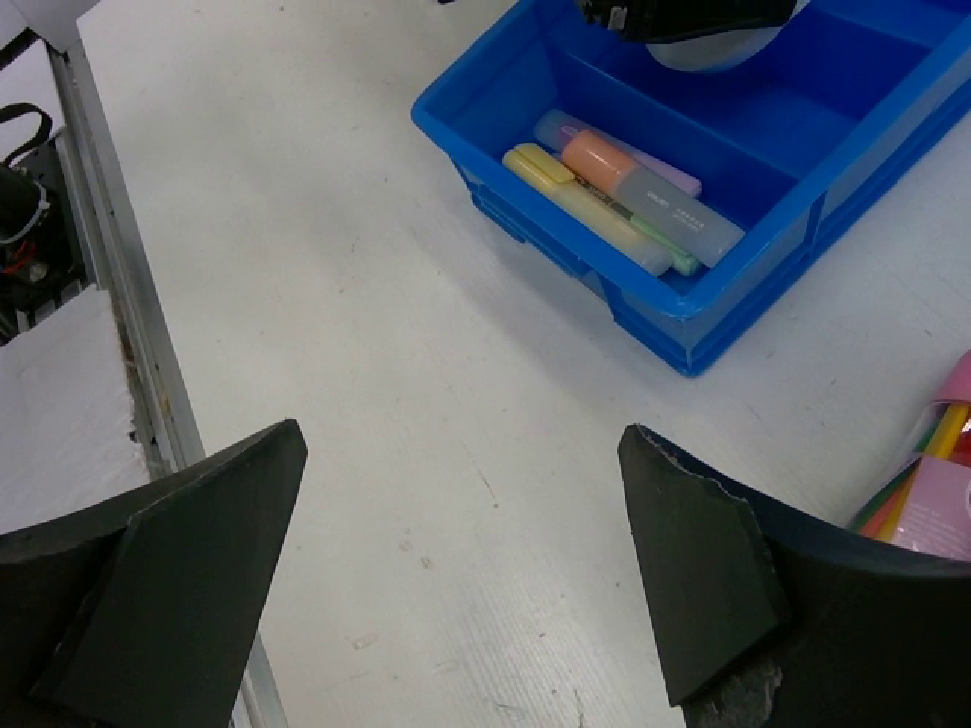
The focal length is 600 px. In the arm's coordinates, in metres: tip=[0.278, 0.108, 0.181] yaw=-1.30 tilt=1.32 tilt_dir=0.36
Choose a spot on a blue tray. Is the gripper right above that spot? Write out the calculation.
Blue tray: pixel (794, 137)
Where the gripper would land: (577, 536)
Gap right in the picture ~ 0.135 m
Gap up in the picture ~ 0.206 m
Picture right, in the arm's axes = (cos(yaw), sin(yaw)) = (cos(-1.30), sin(-1.30)) = (0.267, -0.964)
Picture up, in the arm's axes = (-sin(yaw), cos(yaw)) = (0.964, 0.267)
Move = gap right * picture right + gap up * picture up = 0.135 * (0.267, -0.964) + 0.206 * (0.964, 0.267) = (0.235, -0.075) m
Goal = tip + move = (0.278, 0.108) + (0.235, -0.075) = (0.513, 0.033) m
Distance to move = sqrt(0.235**2 + (-0.075)**2) = 0.247 m
Lined up (within 0.02 m)? 0.247 >= 0.02, so no
